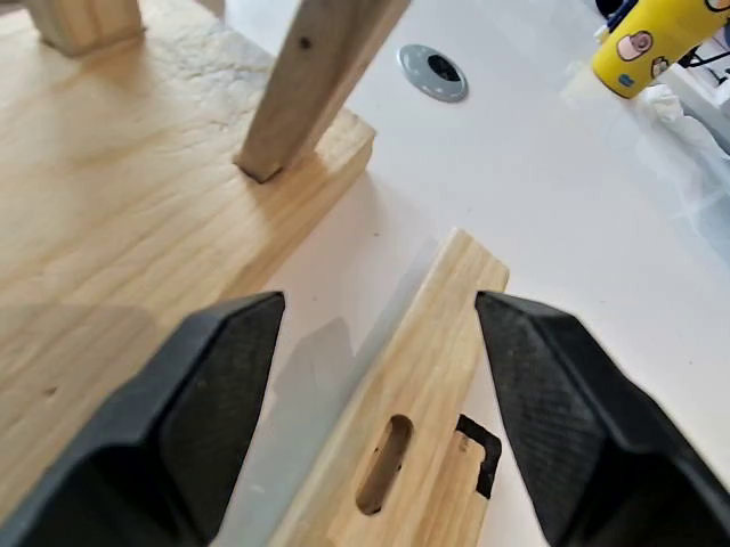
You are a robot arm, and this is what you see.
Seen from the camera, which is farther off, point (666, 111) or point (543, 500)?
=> It's point (666, 111).
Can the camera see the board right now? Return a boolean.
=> true
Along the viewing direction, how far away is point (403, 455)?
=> Looks like 4.4 inches.
